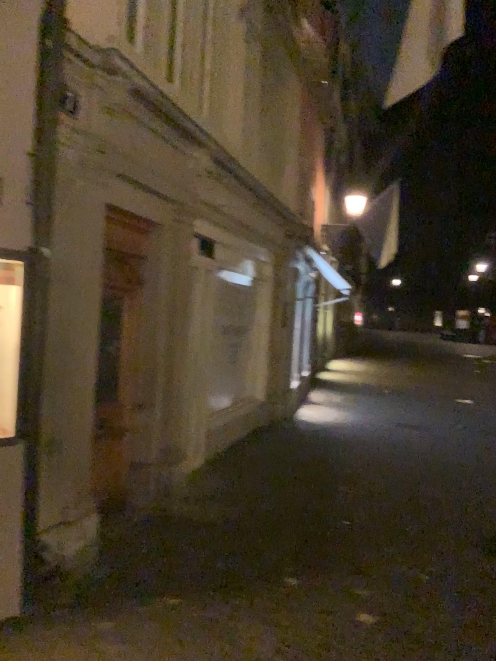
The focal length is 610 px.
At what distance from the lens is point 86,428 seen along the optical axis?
3.93 m

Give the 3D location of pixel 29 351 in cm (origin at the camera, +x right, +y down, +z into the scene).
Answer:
(-115, 11, 321)

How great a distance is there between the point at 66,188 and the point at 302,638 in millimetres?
2790

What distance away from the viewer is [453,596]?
3.93 meters

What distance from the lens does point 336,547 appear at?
4656 mm

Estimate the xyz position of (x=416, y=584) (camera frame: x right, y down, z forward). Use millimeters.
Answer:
(1128, 1702, 4060)

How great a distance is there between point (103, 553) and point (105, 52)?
3187mm

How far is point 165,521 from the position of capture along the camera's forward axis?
16.1ft

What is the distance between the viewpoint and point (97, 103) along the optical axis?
144 inches

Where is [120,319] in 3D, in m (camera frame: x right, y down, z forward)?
(-1.03, -0.09, 4.94)

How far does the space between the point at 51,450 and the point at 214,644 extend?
140cm

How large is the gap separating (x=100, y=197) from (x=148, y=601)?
2489 millimetres

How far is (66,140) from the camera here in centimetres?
343

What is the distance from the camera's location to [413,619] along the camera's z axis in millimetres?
3566

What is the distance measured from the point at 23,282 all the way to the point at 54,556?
169cm

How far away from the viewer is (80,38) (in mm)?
3428

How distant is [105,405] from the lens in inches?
192
